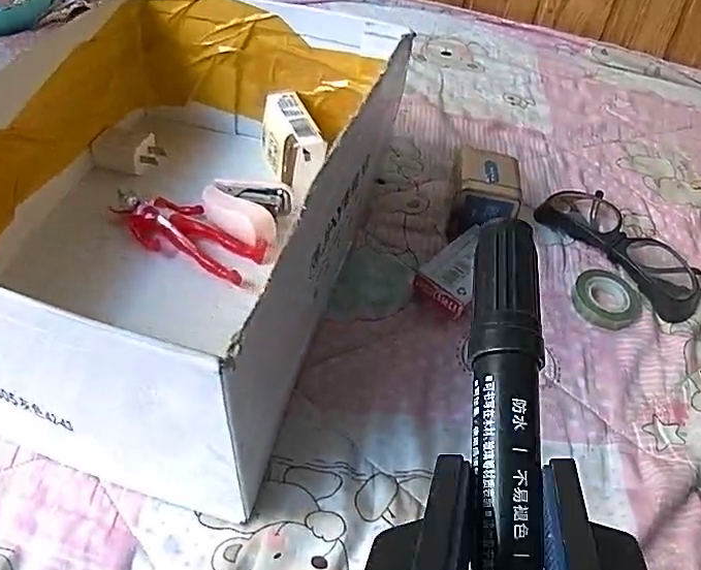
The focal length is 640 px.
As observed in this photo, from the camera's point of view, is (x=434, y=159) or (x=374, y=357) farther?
(x=434, y=159)

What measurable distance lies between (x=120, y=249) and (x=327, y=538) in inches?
9.26

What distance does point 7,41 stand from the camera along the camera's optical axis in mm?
544

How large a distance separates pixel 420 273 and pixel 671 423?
183mm

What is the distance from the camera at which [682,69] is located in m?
0.727

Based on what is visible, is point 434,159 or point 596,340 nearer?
point 596,340

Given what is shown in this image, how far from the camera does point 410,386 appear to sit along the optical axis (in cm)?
35.2

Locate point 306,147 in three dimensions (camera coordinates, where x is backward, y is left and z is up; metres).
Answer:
(-0.417, 0.032, 0.091)

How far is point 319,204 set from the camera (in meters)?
0.283

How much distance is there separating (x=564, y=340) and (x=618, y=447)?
8.3cm

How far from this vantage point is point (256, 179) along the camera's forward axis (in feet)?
1.550

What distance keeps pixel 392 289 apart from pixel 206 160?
7.32 inches

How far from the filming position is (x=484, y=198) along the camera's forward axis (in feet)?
1.383

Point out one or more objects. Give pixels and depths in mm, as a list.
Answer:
- green tape roll (605, 293): 420 mm
- black marker (505, 355): 123 mm
- small carton (295, 138): 421 mm
- white plug (138, 154): 456 mm
- red-white carton (445, 283): 392 mm
- white cardboard box (123, 376): 220 mm

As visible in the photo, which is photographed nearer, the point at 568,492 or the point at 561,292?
the point at 568,492

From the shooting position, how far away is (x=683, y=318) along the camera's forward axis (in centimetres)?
40.5

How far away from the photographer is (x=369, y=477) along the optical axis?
0.309 meters

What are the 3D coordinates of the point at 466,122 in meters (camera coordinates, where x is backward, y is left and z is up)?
(-0.565, -0.102, 0.150)
